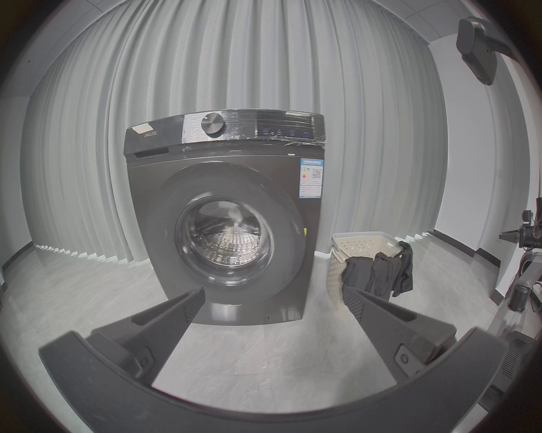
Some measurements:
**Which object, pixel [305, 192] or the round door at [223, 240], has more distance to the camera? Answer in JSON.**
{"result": "round door at [223, 240]"}

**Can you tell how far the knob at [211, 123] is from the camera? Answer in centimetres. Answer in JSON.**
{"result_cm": 30.9}

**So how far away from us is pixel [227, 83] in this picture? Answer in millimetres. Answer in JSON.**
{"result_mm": 686}

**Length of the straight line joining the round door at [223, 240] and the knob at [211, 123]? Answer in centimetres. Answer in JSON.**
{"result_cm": 37.7}

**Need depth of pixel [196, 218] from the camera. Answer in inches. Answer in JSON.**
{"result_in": 17.9}

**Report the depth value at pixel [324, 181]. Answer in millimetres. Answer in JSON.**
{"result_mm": 1008}

